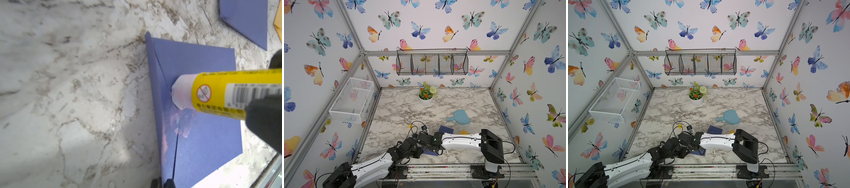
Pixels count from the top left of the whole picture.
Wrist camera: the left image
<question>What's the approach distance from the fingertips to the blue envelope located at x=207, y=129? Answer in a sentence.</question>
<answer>The approach depth from the fingertips to the blue envelope located at x=207, y=129 is about 3.7 cm.</answer>
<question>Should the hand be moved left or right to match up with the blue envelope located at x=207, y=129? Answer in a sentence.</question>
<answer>Relative to the gripper, the blue envelope located at x=207, y=129 is on the right.</answer>
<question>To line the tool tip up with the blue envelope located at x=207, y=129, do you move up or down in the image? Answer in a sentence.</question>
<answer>In the gripper's camera frame, the direction toward the blue envelope located at x=207, y=129 is up.</answer>
